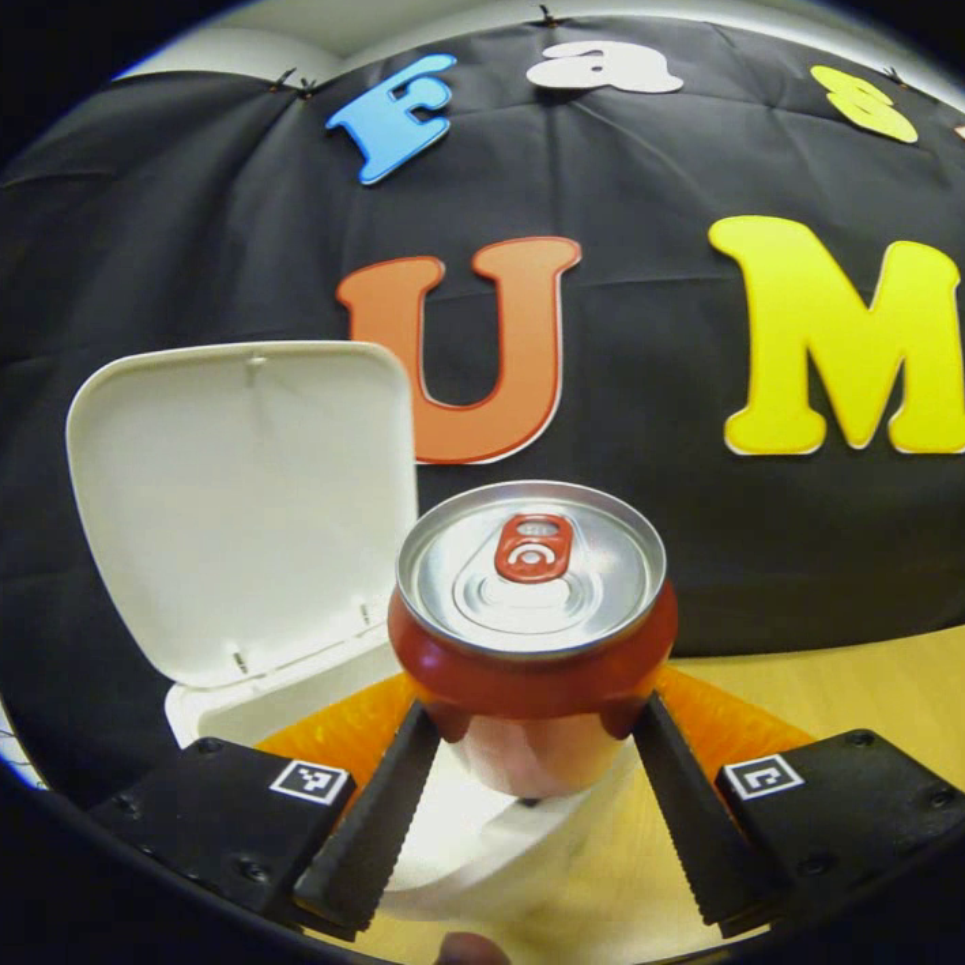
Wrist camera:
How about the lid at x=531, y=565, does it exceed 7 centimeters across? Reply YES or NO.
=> NO
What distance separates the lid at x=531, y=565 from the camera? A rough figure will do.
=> 9 centimeters
